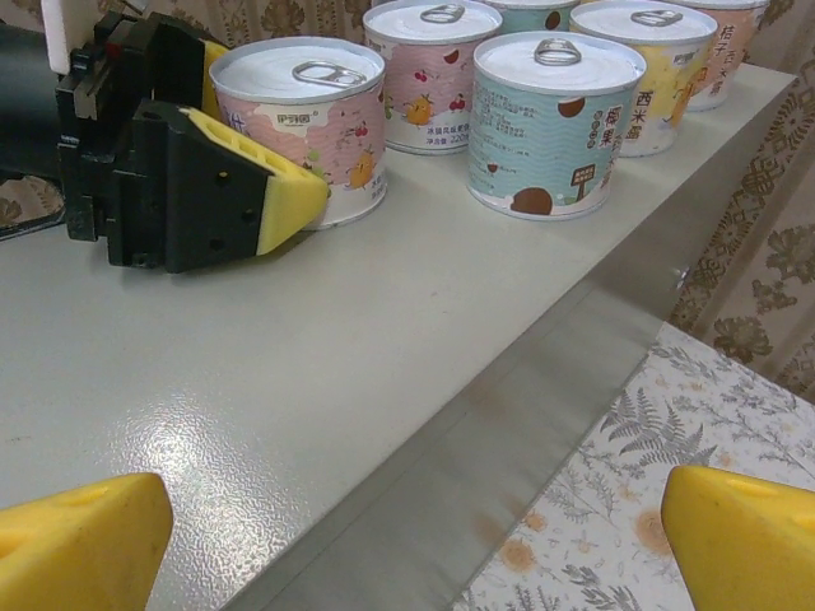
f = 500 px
To bring the teal-green can at <539, 19> toward the pink-labelled can at <736, 41>, should the gripper drag it leftward in the image?
No.

Shifting the gripper to the camera's right: is that moving closer to the pink-labelled can at <736, 41>?
Yes.

If the gripper slid straight sideways into the teal-green can at <539, 19>, which side of the teal-green can at <539, 19>, as the camera sees it, would not take the hit, left or right?
Right.

To come at the teal can at <553, 96> from its side facing away from the gripper, should you approach it from its left or right, in the camera's view?
Right.

To focus on the teal can at <553, 96> instead of the teal-green can at <539, 19>, should a photographer set the lens nearer or farther?
Nearer.

